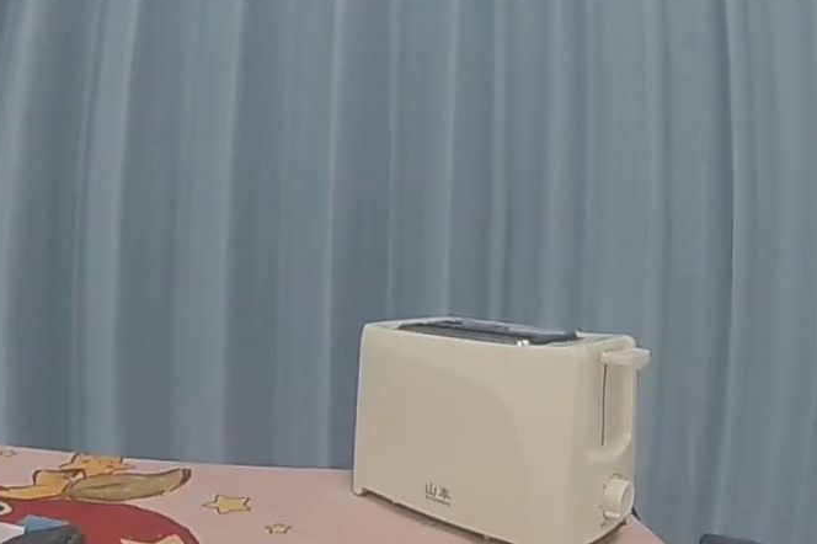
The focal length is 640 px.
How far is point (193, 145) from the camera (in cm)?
111.1
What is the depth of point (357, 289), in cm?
112.0
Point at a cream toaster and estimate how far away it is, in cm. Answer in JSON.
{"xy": [498, 428], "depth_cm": 45.5}
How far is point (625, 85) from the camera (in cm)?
116.0
